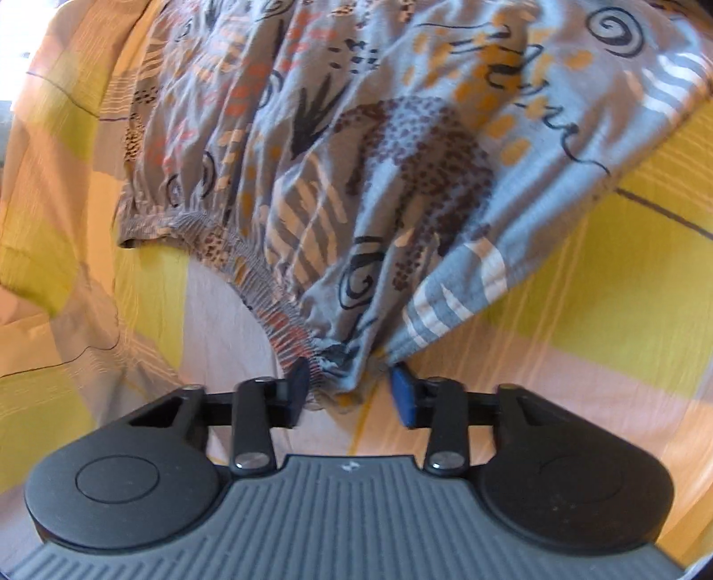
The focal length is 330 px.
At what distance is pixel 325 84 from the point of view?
147 millimetres

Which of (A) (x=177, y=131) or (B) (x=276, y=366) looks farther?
(A) (x=177, y=131)

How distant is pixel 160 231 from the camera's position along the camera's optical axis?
0.751ft

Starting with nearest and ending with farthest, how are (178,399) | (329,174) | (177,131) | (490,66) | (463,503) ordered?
(463,503)
(178,399)
(490,66)
(329,174)
(177,131)

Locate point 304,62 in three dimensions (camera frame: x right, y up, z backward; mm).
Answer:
(-25, 118, -147)

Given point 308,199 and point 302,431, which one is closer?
point 308,199

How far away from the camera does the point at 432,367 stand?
0.136 m

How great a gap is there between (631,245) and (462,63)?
103mm

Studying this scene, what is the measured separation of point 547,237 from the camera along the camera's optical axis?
4.15 inches

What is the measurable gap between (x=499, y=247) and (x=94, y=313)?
1.577 ft

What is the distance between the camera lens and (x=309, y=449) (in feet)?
0.602

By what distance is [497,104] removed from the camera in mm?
110

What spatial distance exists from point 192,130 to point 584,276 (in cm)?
24.9

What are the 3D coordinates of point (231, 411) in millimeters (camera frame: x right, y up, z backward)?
(-34, -36, -86)

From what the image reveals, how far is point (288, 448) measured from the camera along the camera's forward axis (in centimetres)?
19.1

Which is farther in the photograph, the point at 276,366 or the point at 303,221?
the point at 276,366

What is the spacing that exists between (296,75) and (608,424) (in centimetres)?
22.8

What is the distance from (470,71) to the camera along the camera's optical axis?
0.371 feet

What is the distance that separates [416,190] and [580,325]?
88 millimetres

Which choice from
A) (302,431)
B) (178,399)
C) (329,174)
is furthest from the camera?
(302,431)

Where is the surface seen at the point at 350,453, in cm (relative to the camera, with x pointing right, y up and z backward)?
(0.0, -9.5, -16.9)

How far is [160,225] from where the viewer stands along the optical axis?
0.228 metres

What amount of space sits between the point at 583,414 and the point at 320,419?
0.452 ft
